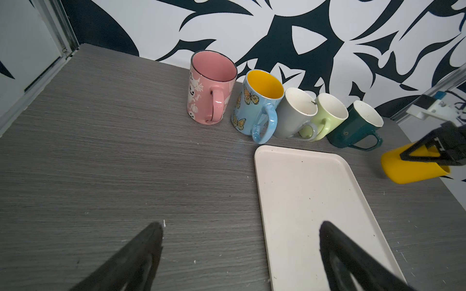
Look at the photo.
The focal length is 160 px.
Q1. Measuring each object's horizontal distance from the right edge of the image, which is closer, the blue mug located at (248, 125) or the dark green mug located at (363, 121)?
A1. the dark green mug

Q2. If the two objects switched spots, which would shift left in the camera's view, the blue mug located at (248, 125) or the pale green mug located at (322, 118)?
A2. the pale green mug

